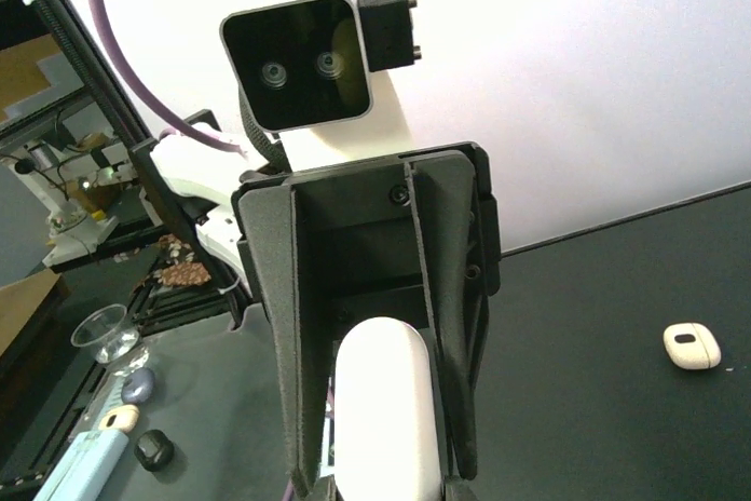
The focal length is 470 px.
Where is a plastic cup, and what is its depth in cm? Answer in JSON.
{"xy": [105, 334], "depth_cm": 75.2}
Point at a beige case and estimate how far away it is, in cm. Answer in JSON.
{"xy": [121, 419], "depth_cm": 64.3}
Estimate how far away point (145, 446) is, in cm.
58.6
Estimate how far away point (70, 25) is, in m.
0.57
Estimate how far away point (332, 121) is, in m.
0.16
